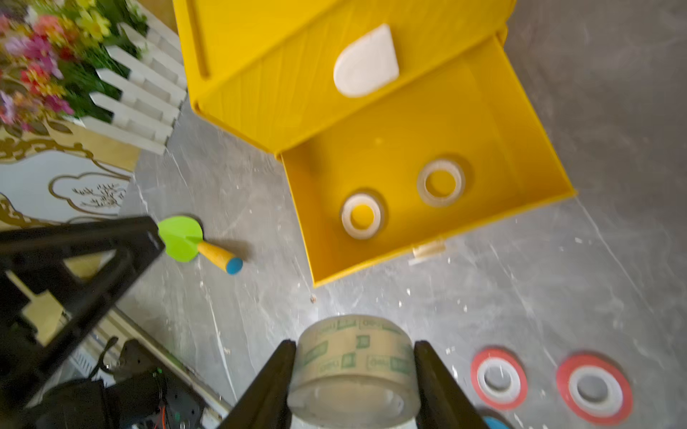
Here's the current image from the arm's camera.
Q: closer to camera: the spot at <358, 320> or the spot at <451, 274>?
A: the spot at <358, 320>
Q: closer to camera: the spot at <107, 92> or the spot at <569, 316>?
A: the spot at <569, 316>
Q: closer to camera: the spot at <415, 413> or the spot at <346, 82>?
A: the spot at <415, 413>
